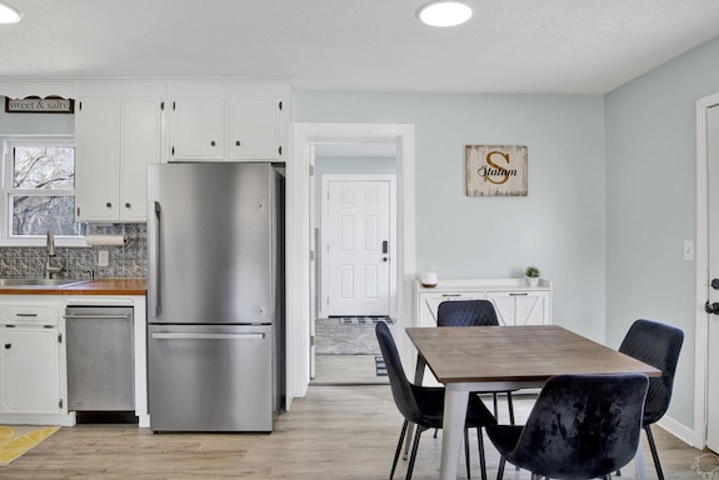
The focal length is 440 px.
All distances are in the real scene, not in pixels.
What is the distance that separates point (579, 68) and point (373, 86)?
4.73ft

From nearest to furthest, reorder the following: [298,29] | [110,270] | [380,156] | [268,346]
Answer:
[298,29]
[268,346]
[110,270]
[380,156]

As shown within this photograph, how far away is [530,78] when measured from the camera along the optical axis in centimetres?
316

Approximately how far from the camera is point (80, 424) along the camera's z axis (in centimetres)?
298

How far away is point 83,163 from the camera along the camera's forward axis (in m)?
3.23

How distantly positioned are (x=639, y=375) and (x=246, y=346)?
7.04 ft

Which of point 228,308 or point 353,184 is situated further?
point 353,184

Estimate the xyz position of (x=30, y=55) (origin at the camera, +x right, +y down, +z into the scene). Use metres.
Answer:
(-2.08, -1.17, 2.77)

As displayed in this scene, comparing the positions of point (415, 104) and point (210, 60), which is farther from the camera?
point (415, 104)

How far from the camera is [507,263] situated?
356cm

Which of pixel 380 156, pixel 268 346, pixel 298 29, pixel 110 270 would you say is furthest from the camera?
pixel 380 156

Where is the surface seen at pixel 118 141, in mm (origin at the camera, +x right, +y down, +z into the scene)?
(-1768, -720, 3221)

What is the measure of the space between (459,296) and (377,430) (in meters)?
1.11

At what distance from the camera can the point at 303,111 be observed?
3.44 metres

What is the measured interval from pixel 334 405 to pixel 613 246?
2483 mm

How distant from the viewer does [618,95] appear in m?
3.36

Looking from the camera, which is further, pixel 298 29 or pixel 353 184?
pixel 353 184

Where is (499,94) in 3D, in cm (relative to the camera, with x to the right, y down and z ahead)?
(113, -118, 352)

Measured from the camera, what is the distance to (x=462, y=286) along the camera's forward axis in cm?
342

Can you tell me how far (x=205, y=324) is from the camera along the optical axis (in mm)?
2805

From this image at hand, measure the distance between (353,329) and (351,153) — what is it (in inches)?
92.8

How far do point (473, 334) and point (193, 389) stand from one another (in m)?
1.78

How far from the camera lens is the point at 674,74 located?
2.78 metres
